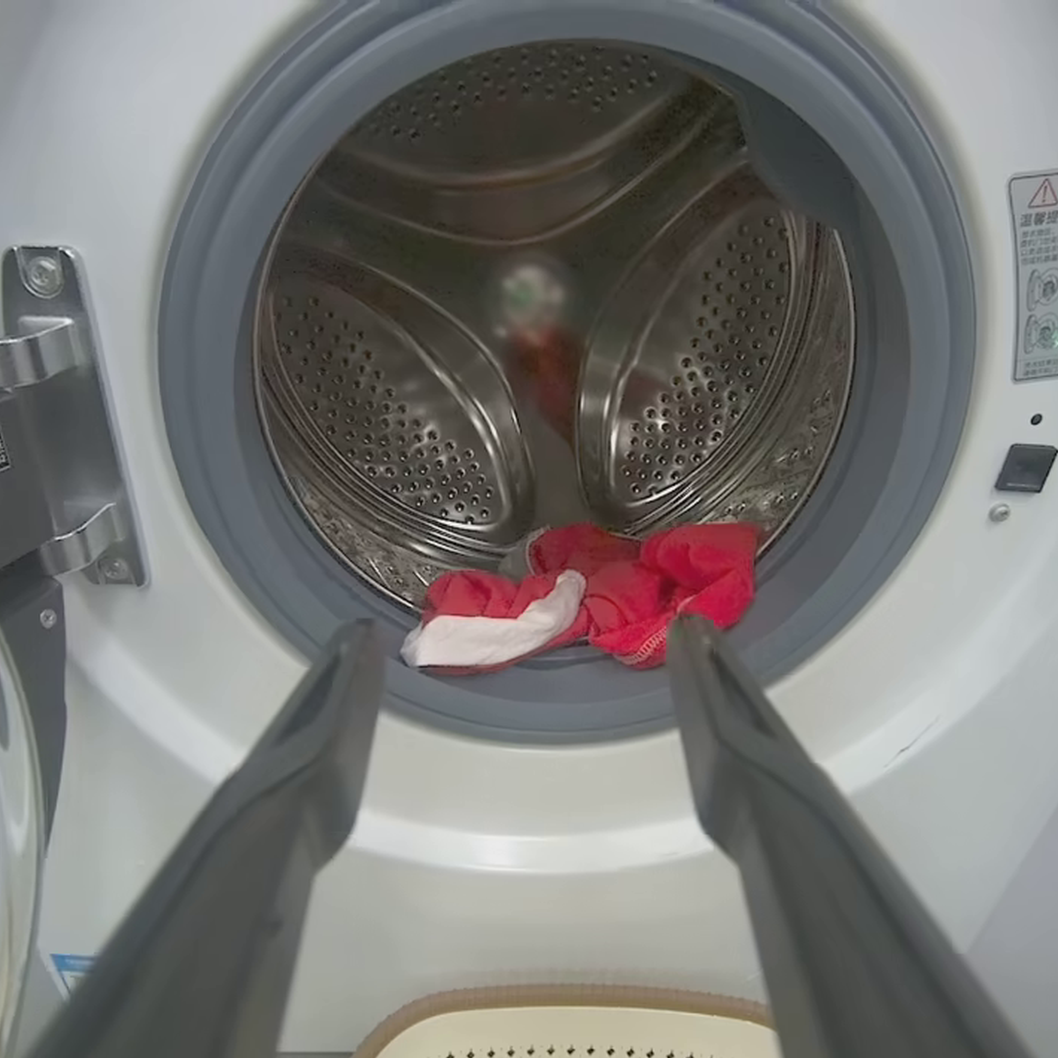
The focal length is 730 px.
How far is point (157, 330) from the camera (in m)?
0.28
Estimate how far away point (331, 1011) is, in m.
0.46
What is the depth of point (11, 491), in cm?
25.6
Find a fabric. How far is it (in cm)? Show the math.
Location: (638, 583)
Edges: (426, 602), (752, 591)
Size in pixels = √((752 − 426)² + (602 − 591)²) = 326 px
Real size ≈ 17.8 cm
Depth = focal length × real size / size in pixels = 730 × 17.8 / 326 = 39.9 cm
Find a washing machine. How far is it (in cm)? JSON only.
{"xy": [876, 213], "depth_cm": 26.3}
